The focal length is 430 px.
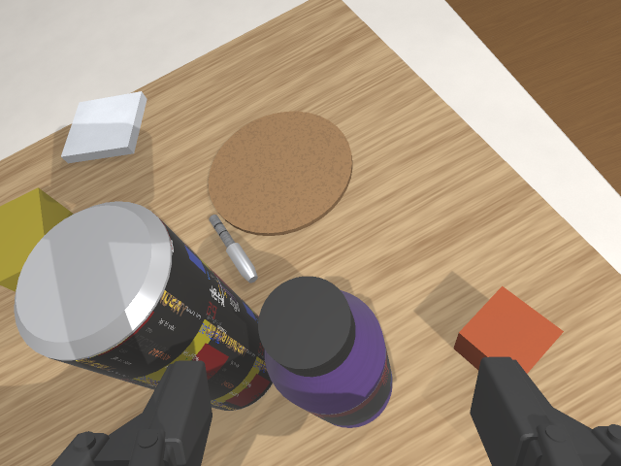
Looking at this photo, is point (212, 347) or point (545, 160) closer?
point (212, 347)

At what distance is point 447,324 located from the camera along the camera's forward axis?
0.765ft

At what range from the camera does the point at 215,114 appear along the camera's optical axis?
0.35 meters

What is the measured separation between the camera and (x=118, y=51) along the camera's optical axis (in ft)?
1.36

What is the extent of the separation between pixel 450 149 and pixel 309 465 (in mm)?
206

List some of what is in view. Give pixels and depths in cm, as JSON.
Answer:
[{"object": "can", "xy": [137, 305], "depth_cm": 12.4}, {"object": "tile", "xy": [105, 128], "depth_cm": 35.3}, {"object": "block", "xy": [506, 332], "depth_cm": 19.6}, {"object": "bottle", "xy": [325, 351], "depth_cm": 13.1}, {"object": "plug", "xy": [235, 250], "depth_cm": 27.1}, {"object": "coaster", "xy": [280, 173], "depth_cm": 30.0}]

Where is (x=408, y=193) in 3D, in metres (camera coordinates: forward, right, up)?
(0.276, 0.062, 0.025)

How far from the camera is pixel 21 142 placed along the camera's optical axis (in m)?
0.38

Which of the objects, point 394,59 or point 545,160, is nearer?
point 545,160

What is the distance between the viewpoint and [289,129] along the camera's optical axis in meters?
0.32

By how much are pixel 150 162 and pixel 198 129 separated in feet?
0.15

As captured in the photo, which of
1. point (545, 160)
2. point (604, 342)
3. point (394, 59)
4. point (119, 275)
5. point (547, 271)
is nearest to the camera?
point (119, 275)

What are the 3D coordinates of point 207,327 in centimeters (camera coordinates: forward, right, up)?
(15.6, -3.7, -3.4)

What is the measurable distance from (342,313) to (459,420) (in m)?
0.12

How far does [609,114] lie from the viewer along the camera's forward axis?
114.6 centimetres

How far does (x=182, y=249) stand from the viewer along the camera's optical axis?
0.477ft

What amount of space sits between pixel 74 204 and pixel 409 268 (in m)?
0.26

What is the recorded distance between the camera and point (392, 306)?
0.24 metres
